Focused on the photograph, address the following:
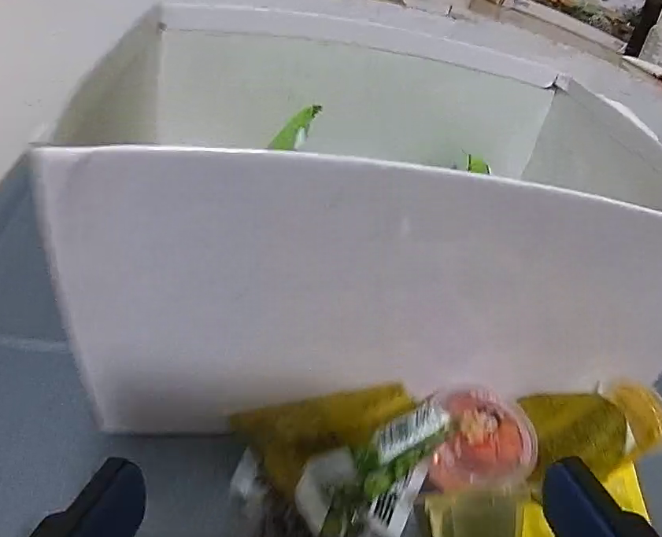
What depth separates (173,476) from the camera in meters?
0.161

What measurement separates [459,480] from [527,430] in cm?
4.1

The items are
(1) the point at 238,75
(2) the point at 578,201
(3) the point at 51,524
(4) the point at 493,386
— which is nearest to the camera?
(3) the point at 51,524

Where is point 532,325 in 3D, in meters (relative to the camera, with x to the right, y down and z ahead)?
(0.072, 0.019, 0.163)

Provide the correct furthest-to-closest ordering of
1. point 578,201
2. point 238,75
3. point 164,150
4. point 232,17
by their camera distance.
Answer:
point 238,75
point 232,17
point 578,201
point 164,150

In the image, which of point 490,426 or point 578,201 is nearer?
point 578,201

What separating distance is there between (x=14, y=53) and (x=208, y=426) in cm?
44.5

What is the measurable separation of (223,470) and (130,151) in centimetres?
12.3

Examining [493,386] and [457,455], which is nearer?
[457,455]

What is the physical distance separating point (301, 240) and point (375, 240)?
19 millimetres

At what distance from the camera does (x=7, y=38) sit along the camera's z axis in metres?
0.367

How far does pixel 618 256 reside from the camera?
146 millimetres

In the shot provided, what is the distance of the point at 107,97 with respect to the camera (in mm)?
158

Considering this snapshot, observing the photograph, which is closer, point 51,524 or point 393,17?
point 51,524

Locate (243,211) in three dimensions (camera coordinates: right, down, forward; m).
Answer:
(-0.021, -0.014, 0.114)

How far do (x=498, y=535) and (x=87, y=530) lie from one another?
13.1 cm

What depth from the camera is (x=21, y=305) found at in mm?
207

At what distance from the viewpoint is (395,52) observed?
0.289m

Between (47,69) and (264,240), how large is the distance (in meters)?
0.437

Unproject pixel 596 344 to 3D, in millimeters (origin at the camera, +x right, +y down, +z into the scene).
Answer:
(113, 30, 182)

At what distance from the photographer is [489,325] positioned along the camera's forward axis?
0.159 metres

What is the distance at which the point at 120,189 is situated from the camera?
0.340 ft

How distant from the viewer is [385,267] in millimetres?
133
